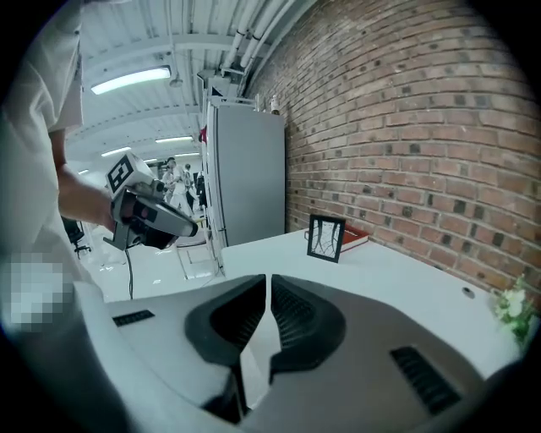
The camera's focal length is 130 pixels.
Does point (232, 232) sit beyond the 0.5 m mark from the camera?

Yes

If you measured from the camera, would point (254, 243) or point (268, 211) be closer?

Depth-wise, of point (254, 243) and point (268, 211), the nearer is point (254, 243).

From where the camera sits, does point (199, 278) lie nearer than point (286, 140)?

No

how far is point (268, 211) from point (357, 186) in real life
(Unit: m)

The segment joining point (357, 186) and point (268, 211) has a length of 0.626 m.

